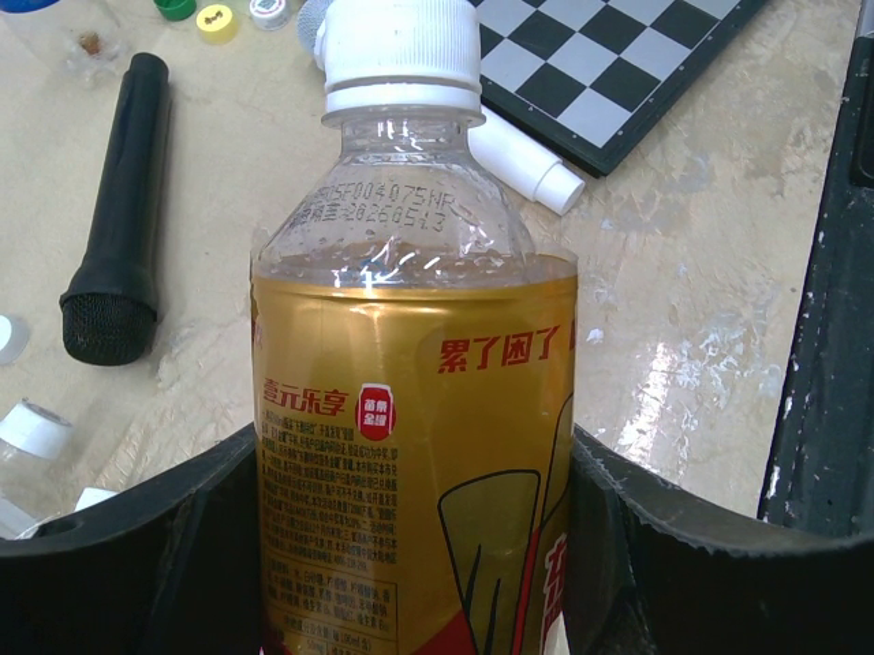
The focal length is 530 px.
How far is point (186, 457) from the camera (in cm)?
30.2
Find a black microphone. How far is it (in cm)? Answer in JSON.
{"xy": [111, 299], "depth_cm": 29.2}
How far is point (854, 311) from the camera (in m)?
0.307
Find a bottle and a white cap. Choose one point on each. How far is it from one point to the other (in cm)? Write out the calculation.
Bottle: pixel (414, 330), depth ≈ 8.3 cm
White cap: pixel (32, 429), depth ≈ 26.0 cm
Offset in the image plane ≈ 20.5 cm
Depth offset = 26.0 - 8.3 = 17.7 cm
Total distance = √(offset in the image plane² + depth offset²) = √(20.5² + 17.7²) = 27.1 cm
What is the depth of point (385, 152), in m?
0.096
